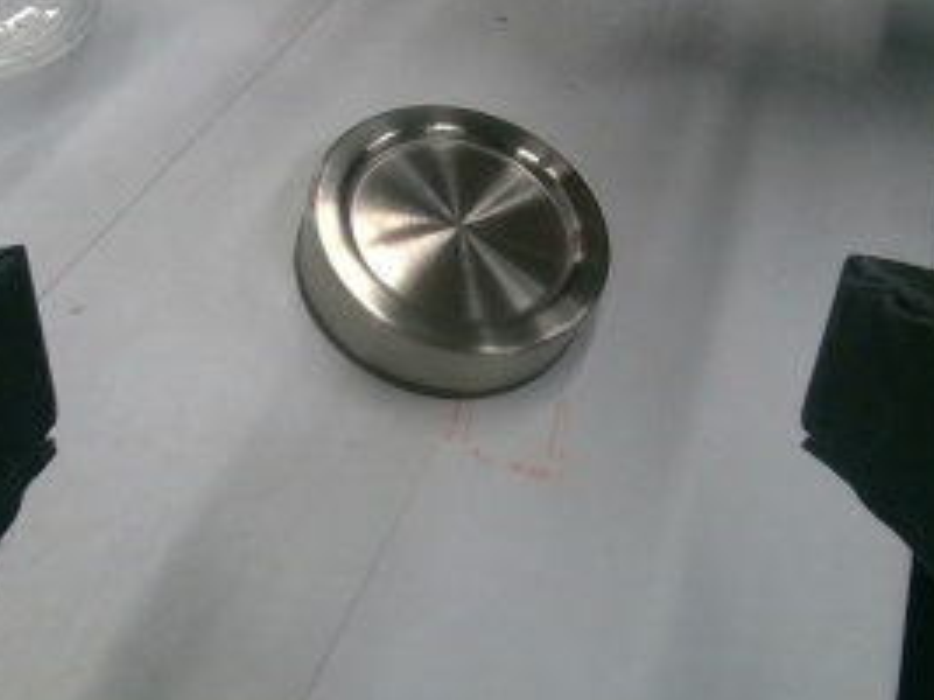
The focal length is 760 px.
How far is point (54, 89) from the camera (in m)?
0.20
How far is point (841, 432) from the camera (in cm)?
8.2
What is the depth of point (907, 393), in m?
0.07
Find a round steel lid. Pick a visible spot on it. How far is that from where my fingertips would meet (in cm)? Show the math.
Where the fingertips would meet: pixel (415, 314), depth ≈ 10.8 cm
Round steel lid: pixel (449, 257), depth ≈ 17.0 cm
Forward = object depth − fingertip depth = 17.0 − 10.8 = 6.2 cm
Right of the fingertips ≈ 1.0 cm
Down from the fingertips ≈ -1.5 cm
Distance = √(forward² + right² + down²) = √(6.2² + 1.0² + (-1.5)²) = 6.5 cm
